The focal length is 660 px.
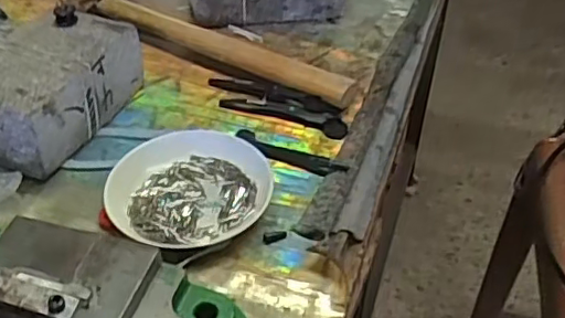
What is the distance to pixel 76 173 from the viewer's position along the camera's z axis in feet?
1.63

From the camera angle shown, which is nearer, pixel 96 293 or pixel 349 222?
pixel 96 293

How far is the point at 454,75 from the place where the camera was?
1.43 meters

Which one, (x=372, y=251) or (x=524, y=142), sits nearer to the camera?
(x=372, y=251)

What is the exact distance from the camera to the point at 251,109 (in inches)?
22.02

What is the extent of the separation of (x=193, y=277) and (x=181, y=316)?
5.6 centimetres

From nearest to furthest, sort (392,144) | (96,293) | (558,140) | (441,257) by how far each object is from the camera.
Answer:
(96,293), (392,144), (558,140), (441,257)

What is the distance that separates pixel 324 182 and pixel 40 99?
216 millimetres

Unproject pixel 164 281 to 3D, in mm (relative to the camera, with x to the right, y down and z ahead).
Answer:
(-68, 71, 377)

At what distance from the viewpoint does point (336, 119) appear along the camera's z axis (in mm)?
544

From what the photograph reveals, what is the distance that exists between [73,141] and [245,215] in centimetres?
15.6

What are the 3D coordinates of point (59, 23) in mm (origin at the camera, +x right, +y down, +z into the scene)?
(-190, -115, 549)

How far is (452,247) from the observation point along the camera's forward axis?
1.15 metres

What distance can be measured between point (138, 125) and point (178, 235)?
14.0cm

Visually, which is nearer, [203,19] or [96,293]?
[96,293]

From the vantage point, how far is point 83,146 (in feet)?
1.71

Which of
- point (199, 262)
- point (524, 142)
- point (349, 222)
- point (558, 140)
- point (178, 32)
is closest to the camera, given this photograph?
point (199, 262)

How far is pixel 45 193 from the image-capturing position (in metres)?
0.48

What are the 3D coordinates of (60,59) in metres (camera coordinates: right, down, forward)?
(-0.175, -0.079, 0.506)

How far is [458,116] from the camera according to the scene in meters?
1.35

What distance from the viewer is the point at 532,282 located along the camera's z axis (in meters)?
1.02

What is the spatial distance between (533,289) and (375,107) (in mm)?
614

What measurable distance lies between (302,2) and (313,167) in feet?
0.72
